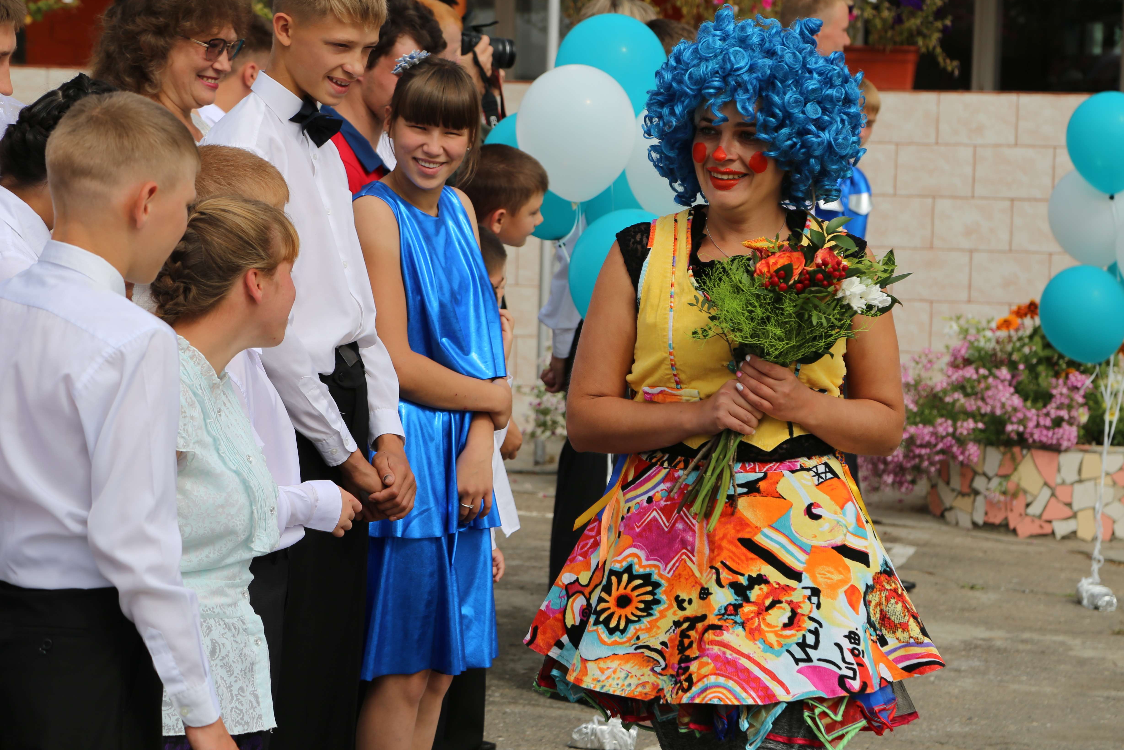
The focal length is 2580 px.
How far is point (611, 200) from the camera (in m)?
9.133
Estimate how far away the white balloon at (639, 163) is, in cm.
863.3
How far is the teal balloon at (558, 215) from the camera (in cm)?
915.6
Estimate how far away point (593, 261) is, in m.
8.086
